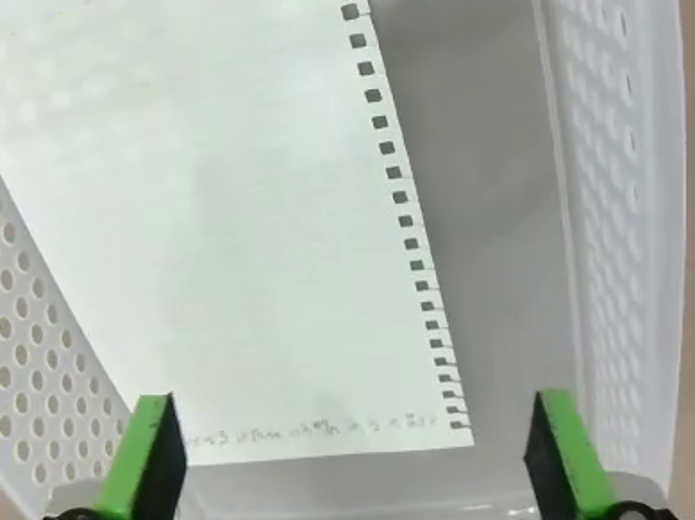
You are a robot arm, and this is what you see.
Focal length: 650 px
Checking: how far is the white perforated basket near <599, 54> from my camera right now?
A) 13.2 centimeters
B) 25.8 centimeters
A)
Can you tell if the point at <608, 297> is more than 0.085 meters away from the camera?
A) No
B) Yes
B)
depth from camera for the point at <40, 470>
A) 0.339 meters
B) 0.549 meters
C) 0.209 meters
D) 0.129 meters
C)
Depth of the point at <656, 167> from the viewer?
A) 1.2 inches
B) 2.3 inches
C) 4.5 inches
C)
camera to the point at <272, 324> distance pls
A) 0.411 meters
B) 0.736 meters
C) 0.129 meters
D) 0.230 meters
D)
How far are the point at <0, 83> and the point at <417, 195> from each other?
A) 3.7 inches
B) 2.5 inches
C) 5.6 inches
C)
